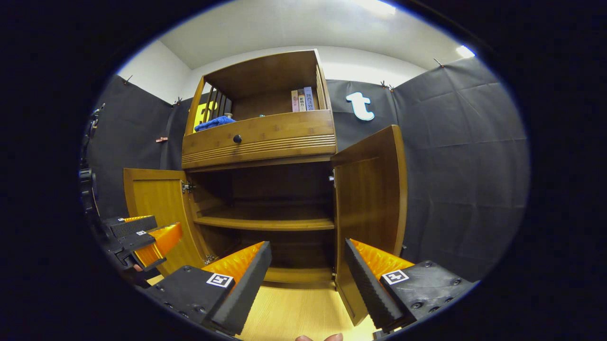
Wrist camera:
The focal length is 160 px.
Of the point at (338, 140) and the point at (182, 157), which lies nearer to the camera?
point at (182, 157)
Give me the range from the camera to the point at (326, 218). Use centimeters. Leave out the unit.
51.6
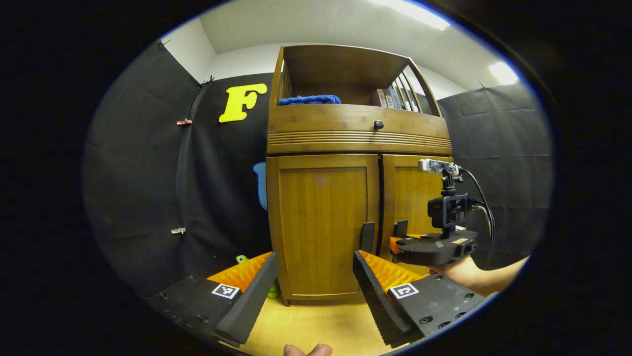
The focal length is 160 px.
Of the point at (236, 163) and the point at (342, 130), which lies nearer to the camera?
point at (342, 130)
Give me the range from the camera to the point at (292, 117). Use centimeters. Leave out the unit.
37.3
